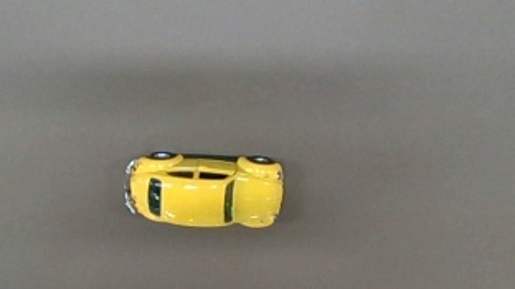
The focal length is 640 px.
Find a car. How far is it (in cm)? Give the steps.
Location: (198, 190)
Edge pixels: (126, 186), (283, 194)
Span in the image = √((283 - 126)² + (194 - 186)²) = 157 px
Actual span ≈ 10.7 cm
Depth = focal length × actual span / span in the image = 640 × 10.7 / 157 = 43.6 cm
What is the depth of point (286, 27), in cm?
42.1
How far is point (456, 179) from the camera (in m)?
0.45
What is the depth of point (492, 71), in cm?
42.6
